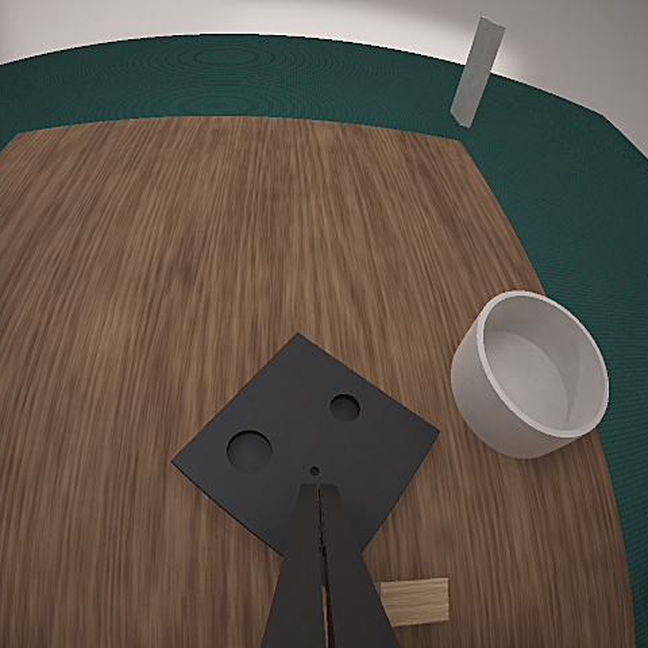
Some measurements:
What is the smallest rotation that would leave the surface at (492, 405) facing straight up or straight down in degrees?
89
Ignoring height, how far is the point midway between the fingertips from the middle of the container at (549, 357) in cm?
16
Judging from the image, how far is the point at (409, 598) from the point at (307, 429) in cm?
11
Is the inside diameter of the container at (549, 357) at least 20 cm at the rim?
no
